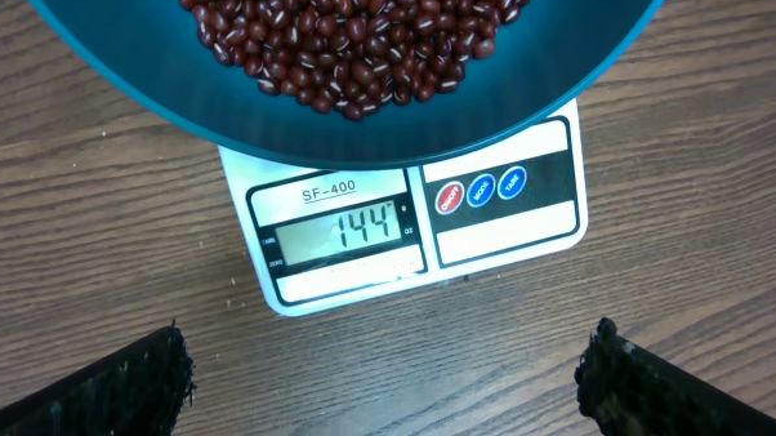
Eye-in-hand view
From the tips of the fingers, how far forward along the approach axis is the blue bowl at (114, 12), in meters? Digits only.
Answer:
0.049
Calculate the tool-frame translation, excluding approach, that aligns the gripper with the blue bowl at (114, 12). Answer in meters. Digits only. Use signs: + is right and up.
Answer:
(-0.073, 0.070)
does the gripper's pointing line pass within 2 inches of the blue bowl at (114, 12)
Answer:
No
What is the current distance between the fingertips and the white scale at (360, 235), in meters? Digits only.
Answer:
0.093
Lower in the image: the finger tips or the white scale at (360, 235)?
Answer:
The finger tips
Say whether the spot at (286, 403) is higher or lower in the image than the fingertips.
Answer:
Lower
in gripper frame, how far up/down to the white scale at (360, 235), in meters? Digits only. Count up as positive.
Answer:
-0.021
